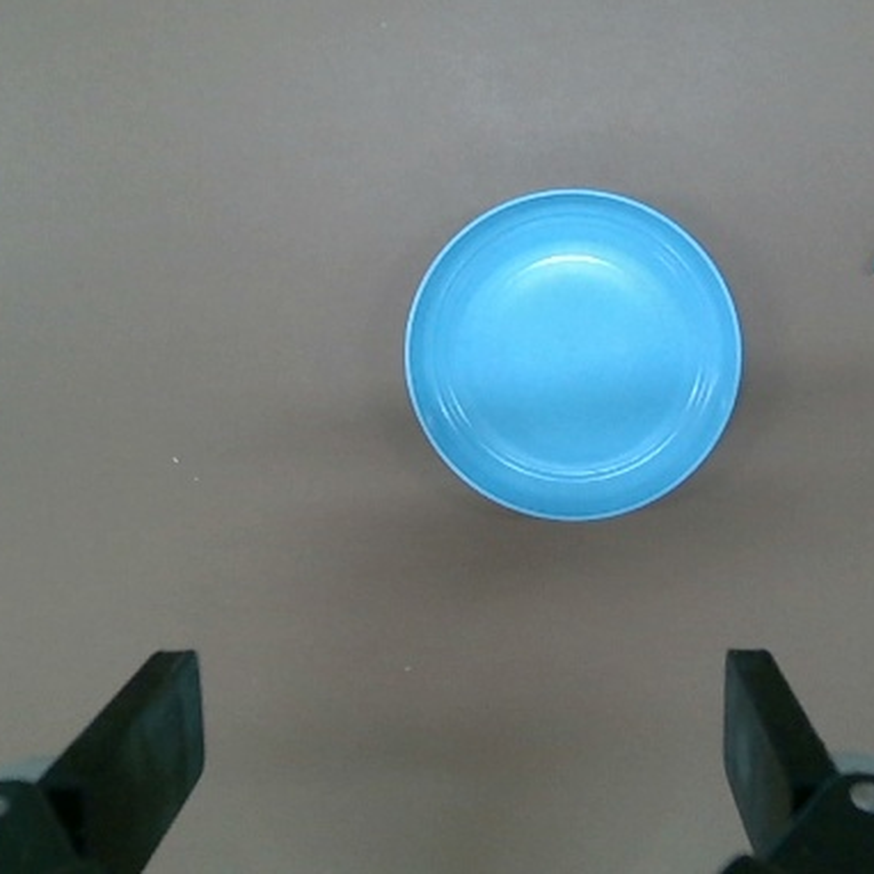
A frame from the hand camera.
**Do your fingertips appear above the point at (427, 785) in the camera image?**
yes

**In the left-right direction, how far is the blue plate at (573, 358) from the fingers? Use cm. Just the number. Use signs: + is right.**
4.1

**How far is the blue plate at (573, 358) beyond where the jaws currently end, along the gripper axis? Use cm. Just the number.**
38.0

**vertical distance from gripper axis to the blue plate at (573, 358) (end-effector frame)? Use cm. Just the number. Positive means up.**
1.5

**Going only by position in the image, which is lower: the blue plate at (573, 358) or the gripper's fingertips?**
the gripper's fingertips

